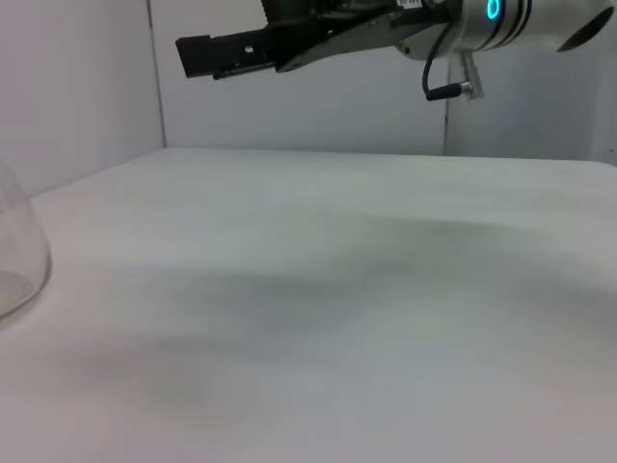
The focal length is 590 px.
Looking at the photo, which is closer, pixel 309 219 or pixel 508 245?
pixel 508 245

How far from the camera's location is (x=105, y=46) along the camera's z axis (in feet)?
2.42

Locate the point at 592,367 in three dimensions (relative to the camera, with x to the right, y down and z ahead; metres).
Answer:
(0.151, 0.069, 0.309)

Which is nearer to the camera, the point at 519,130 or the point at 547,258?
the point at 547,258

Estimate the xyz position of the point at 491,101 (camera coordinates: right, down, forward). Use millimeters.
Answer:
(250, -177, 782)

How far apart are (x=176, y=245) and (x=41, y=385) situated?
0.678ft

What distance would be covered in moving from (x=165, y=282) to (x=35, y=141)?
1.005ft

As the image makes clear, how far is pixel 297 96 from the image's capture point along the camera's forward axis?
80.9cm

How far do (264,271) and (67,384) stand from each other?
171 mm

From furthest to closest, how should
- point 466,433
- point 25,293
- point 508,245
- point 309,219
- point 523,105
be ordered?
point 523,105 > point 309,219 > point 508,245 > point 25,293 > point 466,433

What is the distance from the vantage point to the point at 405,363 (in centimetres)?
31.8

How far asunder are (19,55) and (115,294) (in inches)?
13.26

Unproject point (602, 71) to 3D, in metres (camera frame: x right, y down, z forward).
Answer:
(0.379, -0.207, 0.750)

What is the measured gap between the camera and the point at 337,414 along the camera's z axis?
27.8 cm

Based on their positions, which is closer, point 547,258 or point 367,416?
point 367,416

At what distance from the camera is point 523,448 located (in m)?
0.25

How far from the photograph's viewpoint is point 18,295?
38.2 centimetres

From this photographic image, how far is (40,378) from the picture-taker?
0.32 m

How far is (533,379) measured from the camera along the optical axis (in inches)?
11.85

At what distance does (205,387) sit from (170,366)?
3.1 centimetres

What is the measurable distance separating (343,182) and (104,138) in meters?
0.31

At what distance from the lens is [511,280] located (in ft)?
1.36

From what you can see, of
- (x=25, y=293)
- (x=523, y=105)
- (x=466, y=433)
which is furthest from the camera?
(x=523, y=105)
